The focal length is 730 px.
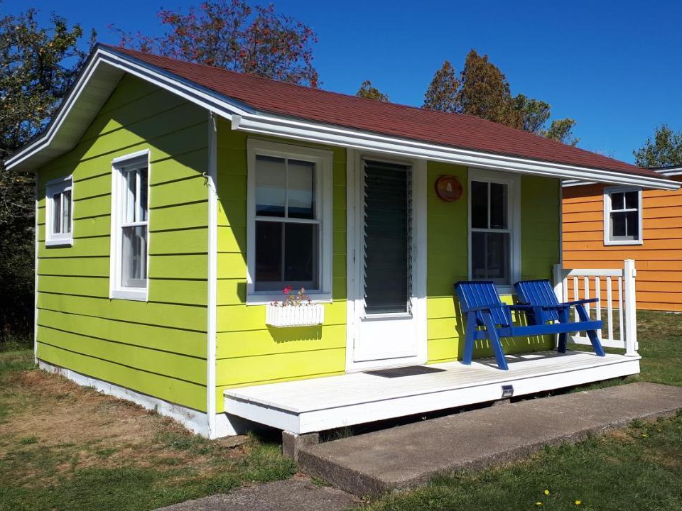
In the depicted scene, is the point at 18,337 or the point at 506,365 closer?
the point at 506,365

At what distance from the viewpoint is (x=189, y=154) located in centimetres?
582

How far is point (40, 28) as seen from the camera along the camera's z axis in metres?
13.6

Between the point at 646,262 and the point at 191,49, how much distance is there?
51.9ft

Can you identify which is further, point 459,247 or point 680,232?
point 680,232

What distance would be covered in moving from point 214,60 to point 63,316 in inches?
653

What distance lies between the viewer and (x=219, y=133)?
556 cm

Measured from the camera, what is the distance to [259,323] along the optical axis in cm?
571

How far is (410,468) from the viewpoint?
13.5ft

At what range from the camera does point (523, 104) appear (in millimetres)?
28150

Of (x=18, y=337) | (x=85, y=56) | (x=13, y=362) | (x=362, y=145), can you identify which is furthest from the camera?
(x=85, y=56)

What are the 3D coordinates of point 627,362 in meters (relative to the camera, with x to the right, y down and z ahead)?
(2.91, 1.09, 7.25)

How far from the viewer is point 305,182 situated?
6121 millimetres

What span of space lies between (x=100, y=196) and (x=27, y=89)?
7.19m

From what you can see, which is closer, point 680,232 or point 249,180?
point 249,180

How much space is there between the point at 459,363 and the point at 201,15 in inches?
751

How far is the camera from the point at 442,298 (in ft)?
23.1

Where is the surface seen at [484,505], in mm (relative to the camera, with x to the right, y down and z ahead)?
(752, 1316, 3786)

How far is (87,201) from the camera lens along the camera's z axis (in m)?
7.60

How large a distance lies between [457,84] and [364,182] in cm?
2088

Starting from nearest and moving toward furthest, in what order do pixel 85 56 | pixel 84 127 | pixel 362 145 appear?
1. pixel 362 145
2. pixel 84 127
3. pixel 85 56

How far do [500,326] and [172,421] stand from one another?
10.7 feet

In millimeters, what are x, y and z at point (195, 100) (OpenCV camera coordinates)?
(-1059, -1134, 5375)
